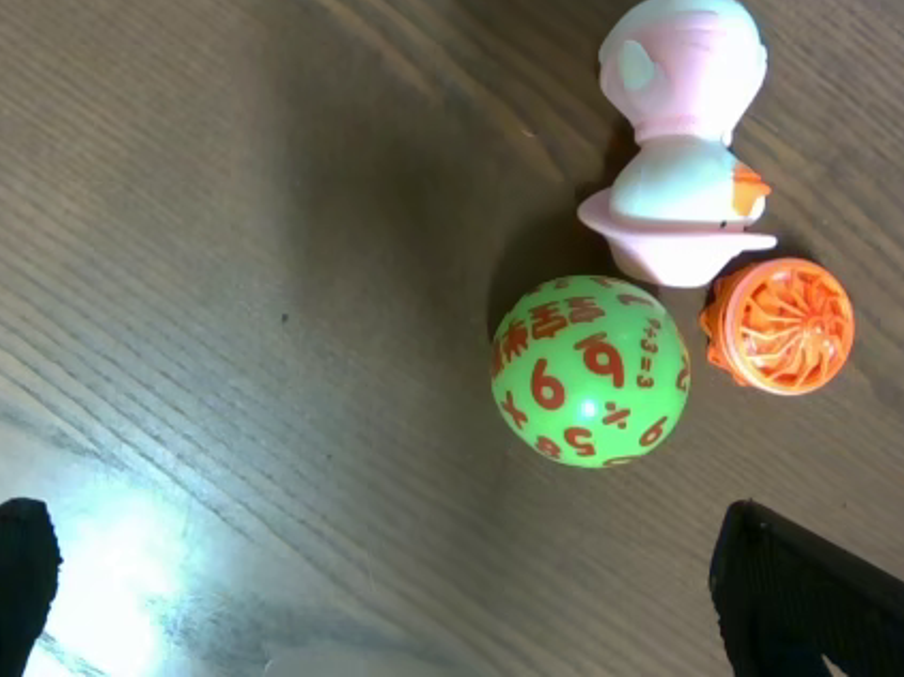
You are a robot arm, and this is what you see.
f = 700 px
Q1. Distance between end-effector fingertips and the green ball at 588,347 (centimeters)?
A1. 13.6 cm

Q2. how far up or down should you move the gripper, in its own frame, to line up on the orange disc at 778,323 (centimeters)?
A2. down 5.2 cm

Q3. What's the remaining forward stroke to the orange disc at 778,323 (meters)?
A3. 0.158 m

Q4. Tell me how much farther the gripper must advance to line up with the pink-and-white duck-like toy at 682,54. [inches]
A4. 6.9 in

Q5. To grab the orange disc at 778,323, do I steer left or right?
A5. right

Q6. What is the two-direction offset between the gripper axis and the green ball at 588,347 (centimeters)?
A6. right 6.7 cm and down 3.6 cm

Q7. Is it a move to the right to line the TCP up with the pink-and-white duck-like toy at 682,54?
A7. yes

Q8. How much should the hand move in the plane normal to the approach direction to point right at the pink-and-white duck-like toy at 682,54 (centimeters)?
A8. right 10.6 cm and up 4.2 cm

